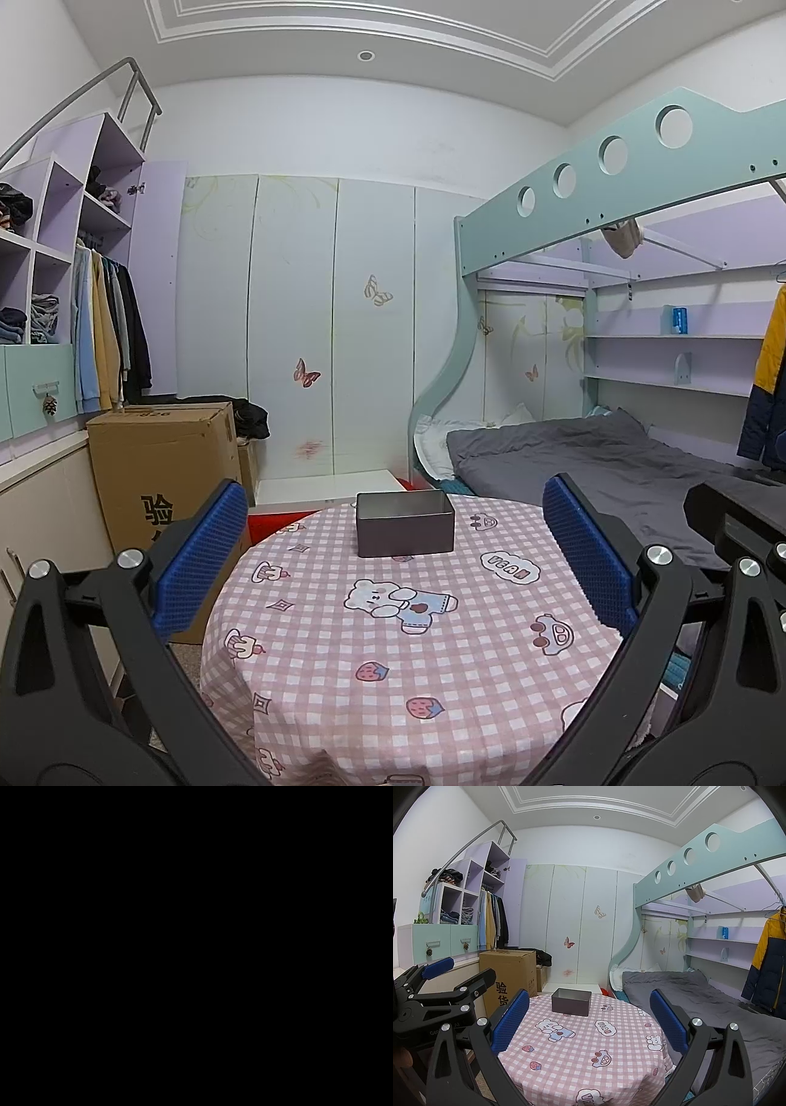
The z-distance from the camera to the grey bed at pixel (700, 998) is 1.00 m.
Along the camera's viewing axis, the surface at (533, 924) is 1.72 m out.
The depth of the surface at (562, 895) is 1.72 m.
